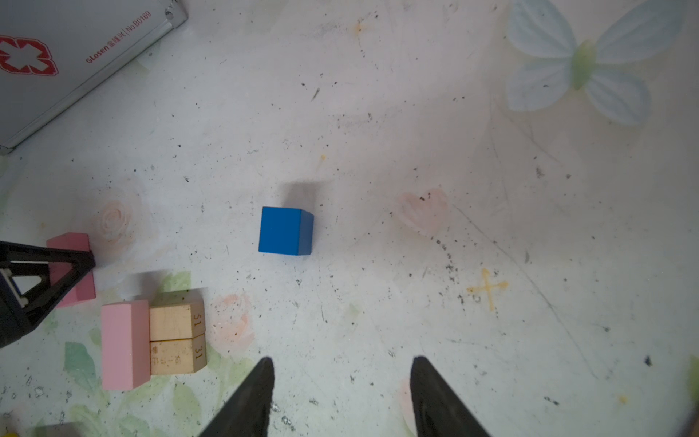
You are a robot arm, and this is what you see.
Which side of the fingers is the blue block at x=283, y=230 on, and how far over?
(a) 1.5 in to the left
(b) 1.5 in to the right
(a) 1.5 in to the left
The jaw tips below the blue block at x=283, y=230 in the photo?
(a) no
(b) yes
(b) yes
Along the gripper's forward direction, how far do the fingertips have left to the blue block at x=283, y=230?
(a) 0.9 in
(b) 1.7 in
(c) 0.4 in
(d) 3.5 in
(d) 3.5 in
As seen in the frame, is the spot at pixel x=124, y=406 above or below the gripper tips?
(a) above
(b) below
(b) below
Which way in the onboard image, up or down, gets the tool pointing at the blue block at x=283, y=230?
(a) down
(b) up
(b) up
